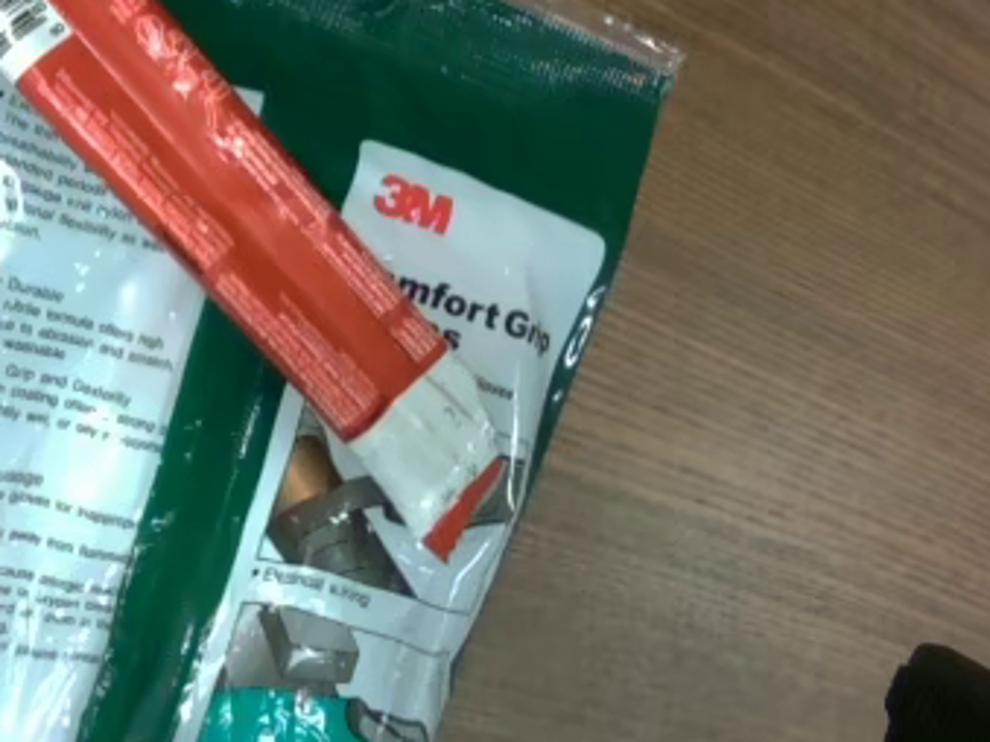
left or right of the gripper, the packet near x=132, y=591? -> Left
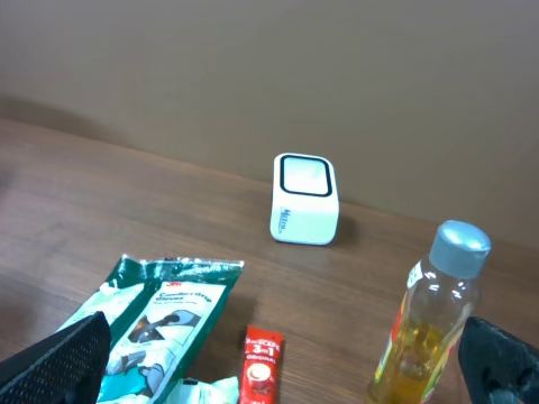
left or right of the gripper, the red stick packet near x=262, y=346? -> Left
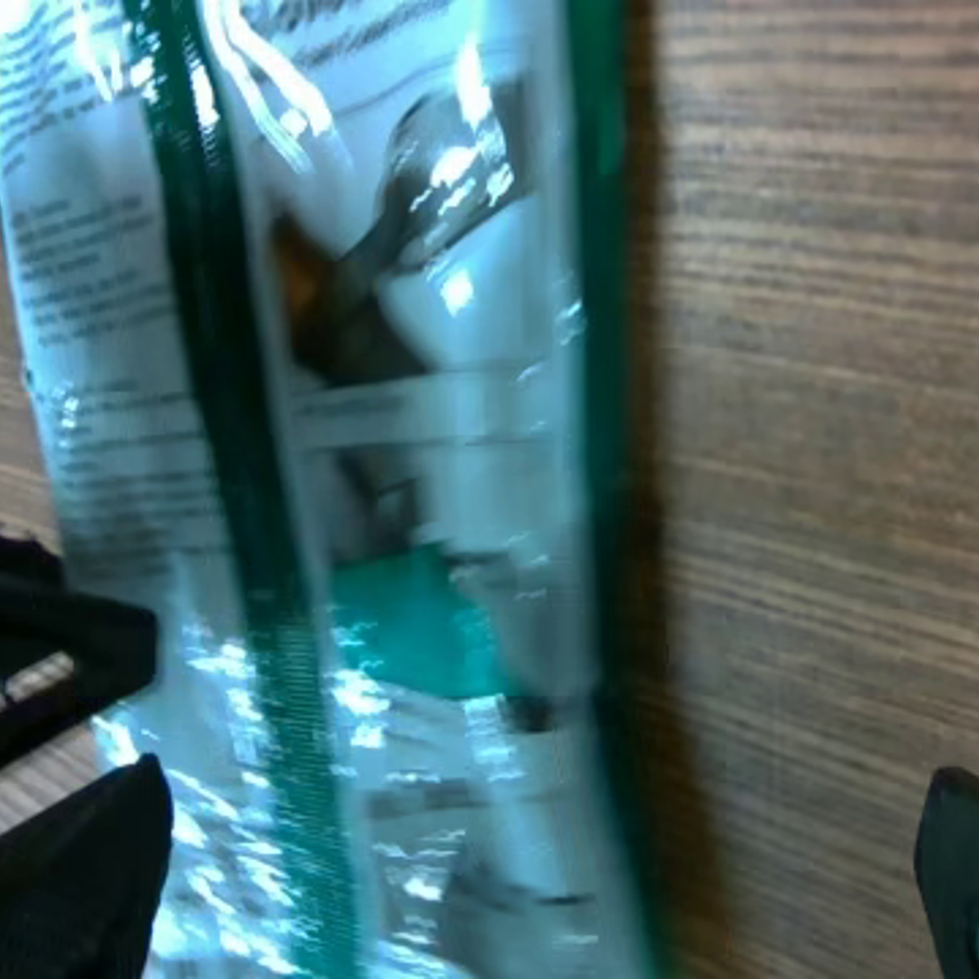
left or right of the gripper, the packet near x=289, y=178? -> Left
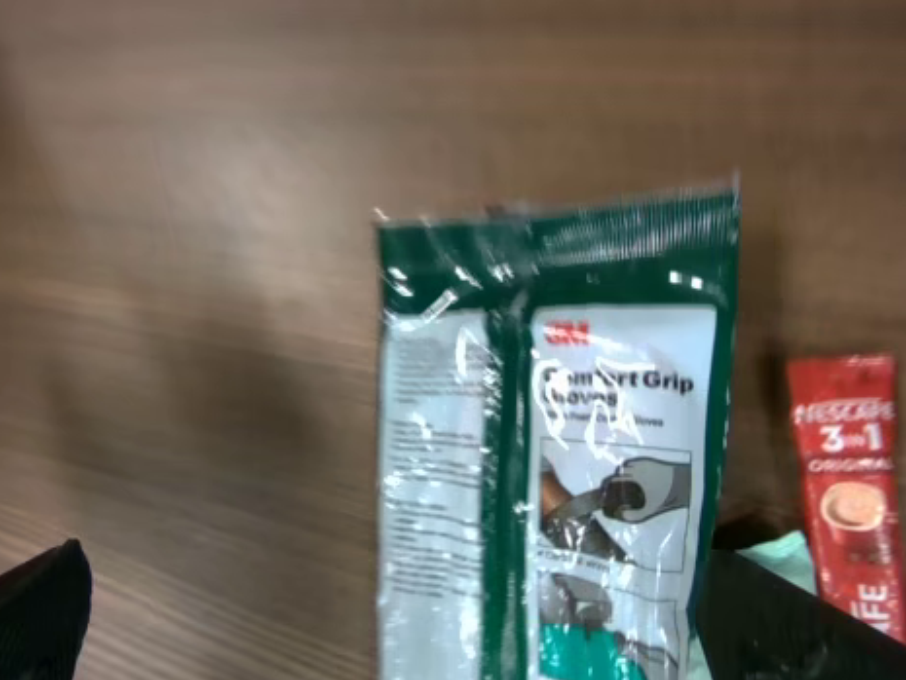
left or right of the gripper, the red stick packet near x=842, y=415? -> Right
